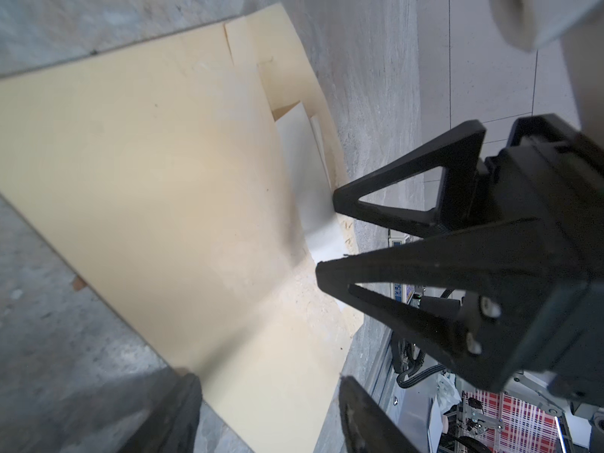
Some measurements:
i need the depth for the spot at pixel (x=373, y=92)
Measure in cm.
Around 28.8 centimeters.
hey which is further back, the spot at pixel (x=451, y=328) or the spot at pixel (x=313, y=186)
The spot at pixel (x=313, y=186) is deeper.
For this image, determine the depth of the spot at pixel (x=289, y=105). Measure in cm.
Around 14.6 centimeters.
Does the spot at pixel (x=162, y=26) lie beyond 4 centimeters of the camera? Write 1 for yes and 0 for no.
1
Depth to the spot at pixel (x=234, y=372), please. Measure in cm.
About 10.7 centimeters from the camera.
